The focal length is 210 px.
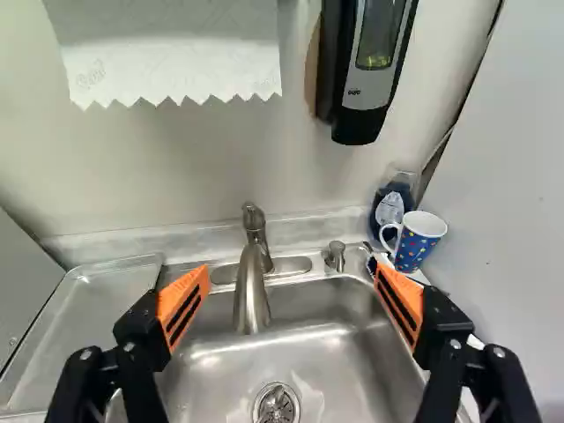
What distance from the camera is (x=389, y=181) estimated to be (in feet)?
1.654

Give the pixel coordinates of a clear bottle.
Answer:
(391, 197)

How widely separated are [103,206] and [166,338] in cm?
52.4

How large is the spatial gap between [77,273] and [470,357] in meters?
0.759

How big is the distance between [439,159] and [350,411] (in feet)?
2.054

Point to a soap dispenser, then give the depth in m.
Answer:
(366, 79), 0.313 m

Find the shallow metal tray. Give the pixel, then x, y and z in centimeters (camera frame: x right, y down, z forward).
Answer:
(98, 308), at (-44.2, 20.5, 47.4)

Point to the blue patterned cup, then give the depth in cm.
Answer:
[417, 241], 45.5 cm

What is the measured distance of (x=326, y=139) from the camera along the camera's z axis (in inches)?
18.24

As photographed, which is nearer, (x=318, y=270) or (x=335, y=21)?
(x=335, y=21)

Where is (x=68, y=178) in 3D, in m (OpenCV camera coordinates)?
(-0.464, -0.087, 0.427)

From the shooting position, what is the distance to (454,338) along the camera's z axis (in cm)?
10.9

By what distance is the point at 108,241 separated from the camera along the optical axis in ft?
1.703

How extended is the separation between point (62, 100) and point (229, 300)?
498mm

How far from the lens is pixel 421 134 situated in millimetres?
477

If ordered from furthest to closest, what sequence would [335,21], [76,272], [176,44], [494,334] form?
[76,272] → [494,334] → [335,21] → [176,44]

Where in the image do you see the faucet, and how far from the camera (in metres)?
[253, 281], 0.291 metres

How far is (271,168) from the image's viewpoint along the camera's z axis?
489mm

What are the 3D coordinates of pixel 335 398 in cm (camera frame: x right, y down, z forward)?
(10.9, 43.6, 50.8)

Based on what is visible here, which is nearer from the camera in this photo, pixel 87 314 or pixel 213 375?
pixel 87 314

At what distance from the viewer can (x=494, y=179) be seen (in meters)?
0.353

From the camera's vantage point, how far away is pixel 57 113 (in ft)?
1.150
